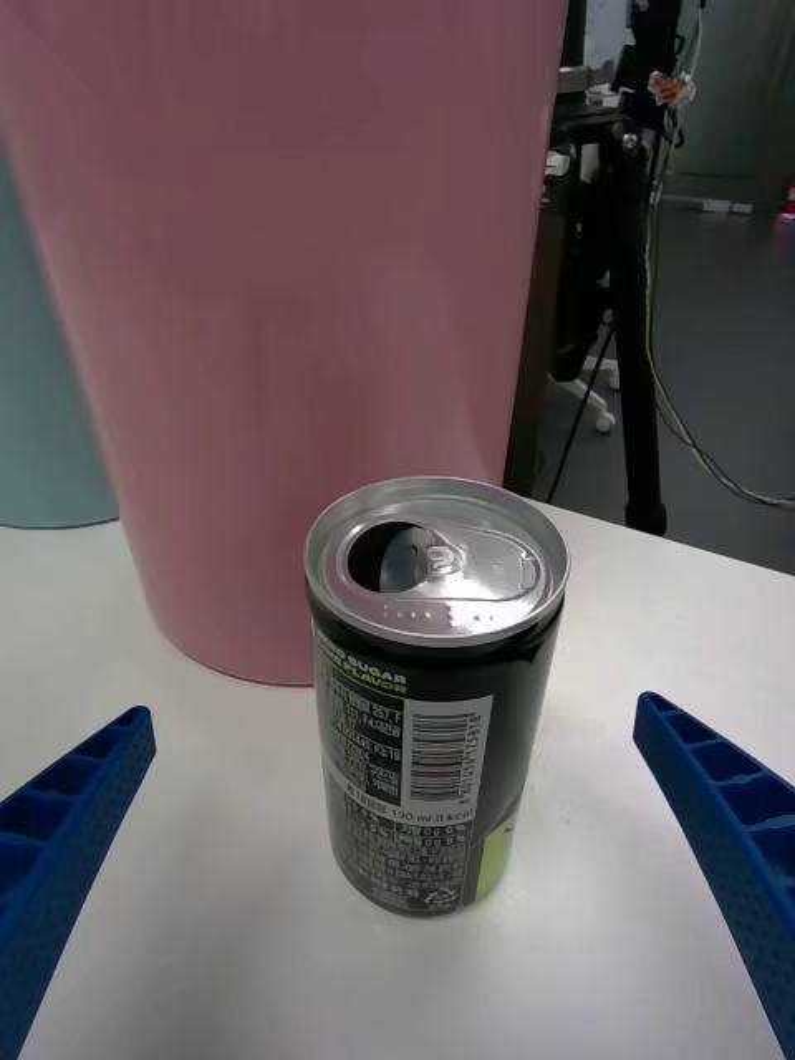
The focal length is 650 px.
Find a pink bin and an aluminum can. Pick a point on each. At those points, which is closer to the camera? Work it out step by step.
Pink bin: pixel (282, 317), depth ≈ 15.1 cm
Aluminum can: pixel (434, 689), depth ≈ 11.5 cm
Comparison: 11.5 < 15.1
Closer to the camera: aluminum can
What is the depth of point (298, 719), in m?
0.220
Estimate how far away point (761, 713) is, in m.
0.222
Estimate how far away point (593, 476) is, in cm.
198.6
